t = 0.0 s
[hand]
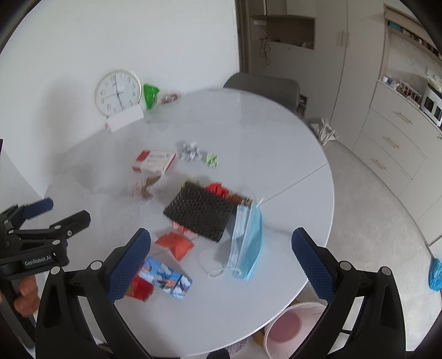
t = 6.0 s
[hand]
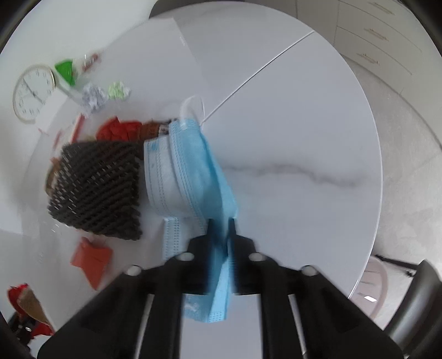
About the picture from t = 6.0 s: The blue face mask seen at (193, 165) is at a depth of 12.4 cm.
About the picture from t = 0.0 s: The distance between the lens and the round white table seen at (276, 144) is 54.6 cm.
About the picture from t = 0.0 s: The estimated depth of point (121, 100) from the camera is 68.2 cm.
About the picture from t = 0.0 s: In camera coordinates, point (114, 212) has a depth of 42.2 cm.
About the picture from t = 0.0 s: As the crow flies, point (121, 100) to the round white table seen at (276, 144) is 75.8 cm.
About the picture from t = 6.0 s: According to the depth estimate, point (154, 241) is 14.9 cm from the camera.
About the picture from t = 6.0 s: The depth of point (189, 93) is 19.1 cm.
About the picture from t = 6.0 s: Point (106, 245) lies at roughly 16.1 cm from the camera.
